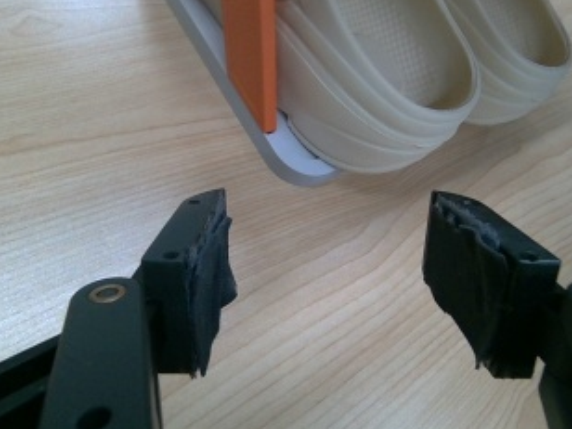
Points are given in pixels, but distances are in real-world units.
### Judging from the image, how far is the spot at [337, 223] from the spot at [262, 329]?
roughly 67 millimeters

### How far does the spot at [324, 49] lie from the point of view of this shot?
roughly 170 millimeters

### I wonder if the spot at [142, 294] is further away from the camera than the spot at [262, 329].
nope

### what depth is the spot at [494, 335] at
roughly 76 millimeters

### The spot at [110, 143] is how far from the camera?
roughly 179 millimeters

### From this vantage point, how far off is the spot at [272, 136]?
roughly 198 millimeters

